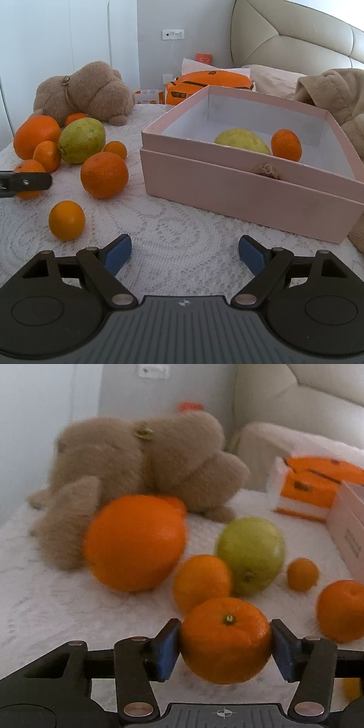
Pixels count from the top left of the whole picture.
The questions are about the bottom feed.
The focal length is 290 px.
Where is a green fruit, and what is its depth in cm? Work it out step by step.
Location: (249, 554)
Opposite edges: (236, 518), (268, 586)
Apparent size = sqrt((268 - 236)^2 + (586 - 518)^2) = 75 px
True size ≈ 5.9 cm
Depth = focal length * true size / apparent size = 290 * 5.9 / 75 = 22.8 cm
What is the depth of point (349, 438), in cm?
150.2
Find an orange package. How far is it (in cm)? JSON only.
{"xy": [319, 480], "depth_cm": 37.3}
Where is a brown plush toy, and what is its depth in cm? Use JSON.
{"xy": [145, 467], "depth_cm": 28.0}
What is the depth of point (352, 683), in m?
0.148
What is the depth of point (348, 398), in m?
1.417
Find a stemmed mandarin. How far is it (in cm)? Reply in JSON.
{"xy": [226, 637], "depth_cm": 11.4}
